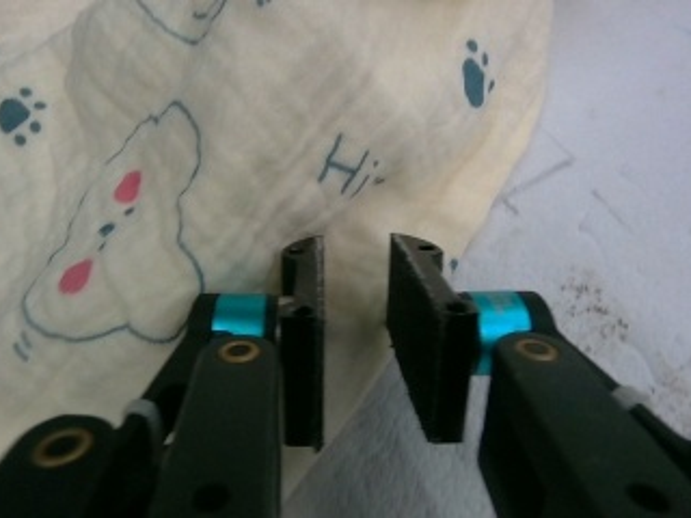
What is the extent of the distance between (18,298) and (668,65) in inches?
7.44

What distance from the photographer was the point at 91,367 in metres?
0.10

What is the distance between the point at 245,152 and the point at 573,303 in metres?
0.08

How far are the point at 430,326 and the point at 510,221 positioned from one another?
2.45 inches

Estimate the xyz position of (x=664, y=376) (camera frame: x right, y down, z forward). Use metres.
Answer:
(0.069, 0.026, 0.107)

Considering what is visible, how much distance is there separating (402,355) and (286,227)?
35mm

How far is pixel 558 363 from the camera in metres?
0.07

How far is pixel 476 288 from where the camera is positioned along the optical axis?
4.53 inches

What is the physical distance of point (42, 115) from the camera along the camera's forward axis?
0.13 meters

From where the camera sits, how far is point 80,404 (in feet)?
0.31

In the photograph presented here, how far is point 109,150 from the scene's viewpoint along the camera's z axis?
0.391 ft

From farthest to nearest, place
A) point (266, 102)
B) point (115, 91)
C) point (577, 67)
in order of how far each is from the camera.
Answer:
1. point (577, 67)
2. point (115, 91)
3. point (266, 102)

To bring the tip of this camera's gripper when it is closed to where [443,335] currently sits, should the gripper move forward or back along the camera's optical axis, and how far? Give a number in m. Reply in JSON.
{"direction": "back", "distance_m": 0.044}

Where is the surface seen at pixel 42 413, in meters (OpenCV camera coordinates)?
(-0.063, 0.032, 0.093)

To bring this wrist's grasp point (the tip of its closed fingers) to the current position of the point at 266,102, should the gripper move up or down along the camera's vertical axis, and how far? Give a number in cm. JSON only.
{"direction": "up", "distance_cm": 3.7}

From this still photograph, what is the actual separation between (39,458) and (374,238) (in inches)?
2.82

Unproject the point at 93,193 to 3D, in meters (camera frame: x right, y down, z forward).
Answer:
(-0.062, -0.016, 0.111)

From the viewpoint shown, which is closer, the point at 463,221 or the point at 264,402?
the point at 264,402

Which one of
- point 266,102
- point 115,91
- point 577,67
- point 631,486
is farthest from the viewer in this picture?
point 577,67

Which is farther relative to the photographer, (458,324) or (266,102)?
(266,102)

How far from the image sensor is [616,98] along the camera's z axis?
0.14 m

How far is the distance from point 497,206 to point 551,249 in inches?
0.67

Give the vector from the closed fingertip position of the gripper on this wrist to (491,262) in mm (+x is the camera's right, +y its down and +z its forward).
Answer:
(36, -6, 5)

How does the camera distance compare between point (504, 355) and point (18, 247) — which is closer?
point (504, 355)

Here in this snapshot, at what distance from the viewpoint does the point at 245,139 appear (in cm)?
9.3

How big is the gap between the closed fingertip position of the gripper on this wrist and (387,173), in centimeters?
2.9

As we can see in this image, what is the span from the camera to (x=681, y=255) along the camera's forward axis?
0.393 ft
